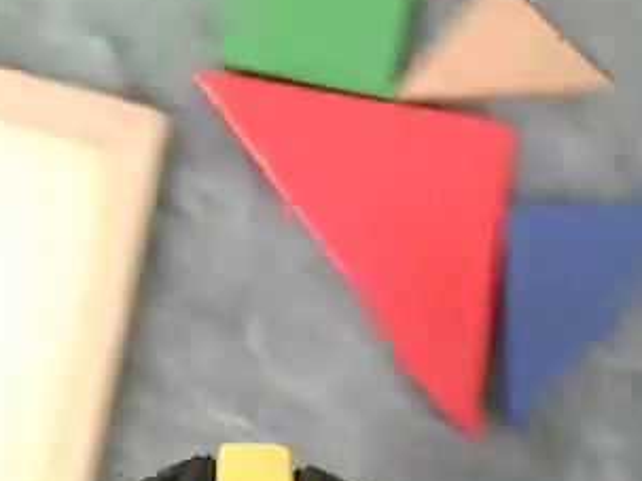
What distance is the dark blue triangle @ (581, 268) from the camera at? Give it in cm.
about 21.3 cm
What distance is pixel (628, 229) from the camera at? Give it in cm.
about 21.5 cm
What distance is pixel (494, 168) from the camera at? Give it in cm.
about 21.1 cm
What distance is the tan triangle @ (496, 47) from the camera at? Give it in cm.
about 21.4 cm
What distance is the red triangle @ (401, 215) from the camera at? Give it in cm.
about 20.8 cm
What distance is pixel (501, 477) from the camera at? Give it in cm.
about 21.8 cm
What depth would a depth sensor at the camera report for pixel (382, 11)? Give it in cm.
about 20.8 cm
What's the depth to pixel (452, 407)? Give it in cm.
about 21.1 cm
